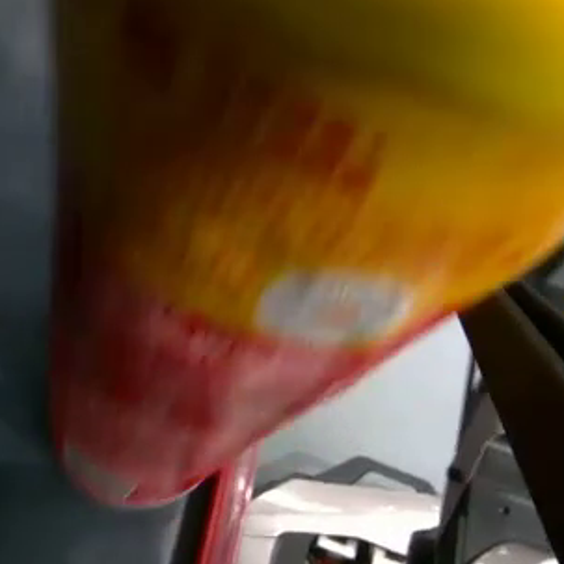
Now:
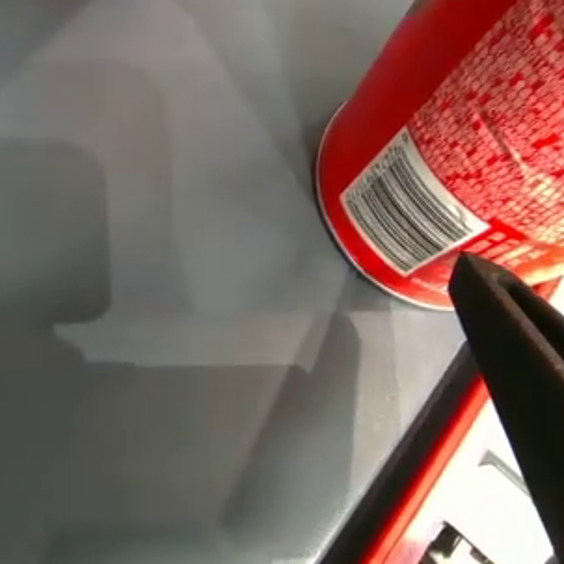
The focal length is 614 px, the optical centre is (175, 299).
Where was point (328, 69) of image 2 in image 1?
[41, 363]
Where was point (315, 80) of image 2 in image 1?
[34, 375]
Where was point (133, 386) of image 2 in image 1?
out of view
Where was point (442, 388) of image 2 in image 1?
out of view
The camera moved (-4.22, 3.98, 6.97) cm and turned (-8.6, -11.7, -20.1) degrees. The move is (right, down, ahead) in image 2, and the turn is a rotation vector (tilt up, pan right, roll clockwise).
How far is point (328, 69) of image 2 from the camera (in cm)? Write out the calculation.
Match in image 1: (41, 363)
Lens distortion: small
Corrected for the turn = (41, 363) rotated by (8.6, 11.7, 20.1) degrees = (169, 245)
Shift in y = 245 - 69 = 176 px
Pixels from centre = 245 - 299 = -54 px
Depth = (focal length · move down - pixels from centre · move ahead) / shift = (614 · 3.98 - (-54) · 6.97) / 176 = (2443.72 - (-376.38)) / 176 = 2820.1 / 176 = 16.0 cm
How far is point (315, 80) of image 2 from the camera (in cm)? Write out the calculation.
Match in image 1: (34, 375)
Lens distortion: small
Corrected for the turn = (34, 375) rotated by (8.6, 11.7, 20.1) degrees = (159, 253)
Shift in y = 253 - 80 = 173 px
Pixels from centre = 253 - 299 = -46 px
Depth = (focal length · move down - pixels from centre · move ahead) / shift = (614 · 3.98 - (-46) · 6.97) / 173 = (2443.72 - (-320.62)) / 173 = 2764.34 / 173 = 16.0 cm
